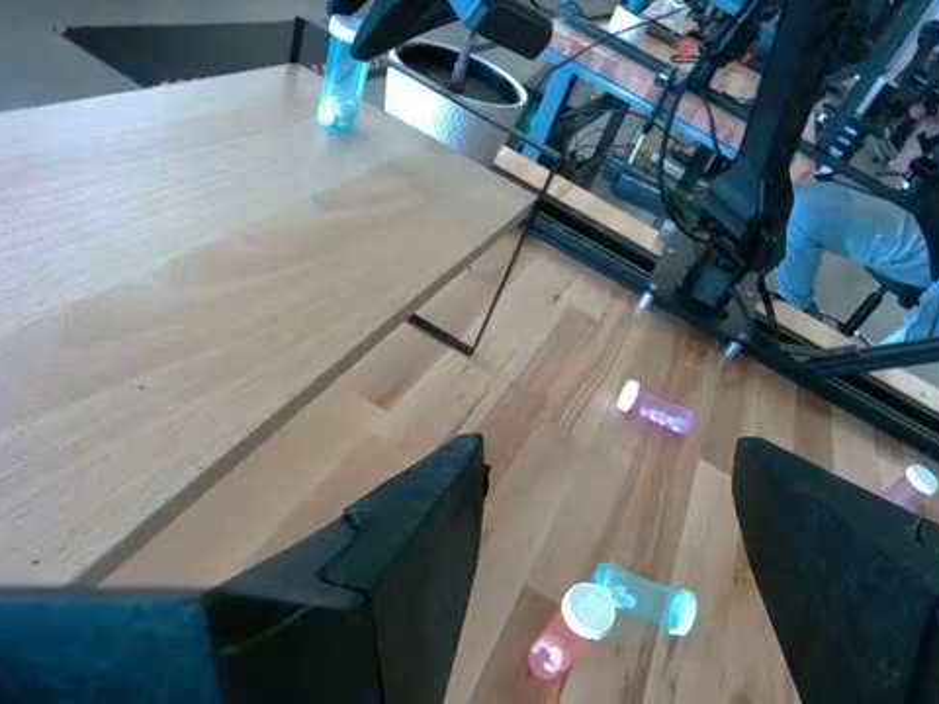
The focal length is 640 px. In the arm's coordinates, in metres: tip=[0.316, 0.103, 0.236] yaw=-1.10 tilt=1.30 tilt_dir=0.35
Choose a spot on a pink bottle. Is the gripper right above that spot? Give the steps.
Pink bottle: pixel (580, 626)
Spot straight below the gripper: below the image
Gap right in the image ≈ 0.076 m
Gap up in the image ≈ 0.090 m
Image right, in the arm's axes = (cos(yaw), sin(yaw)) = (cos(-1.10), sin(-1.10)) = (0.454, -0.891)
Image up, in the arm's axes = (-sin(yaw), cos(yaw)) = (0.891, 0.454)
Move = gap right × image right + gap up × image up = 0.076 × (0.454, -0.891) + 0.090 × (0.891, 0.454) = (0.115, -0.027) m
New position = tip + move = (0.316, 0.103) + (0.115, -0.027) = (0.431, 0.076) m
Distance to move = √(0.115² + (-0.027)²) = 0.118 m
Lined up (within 0.02 m)? 0.118 ≥ 0.02, so no
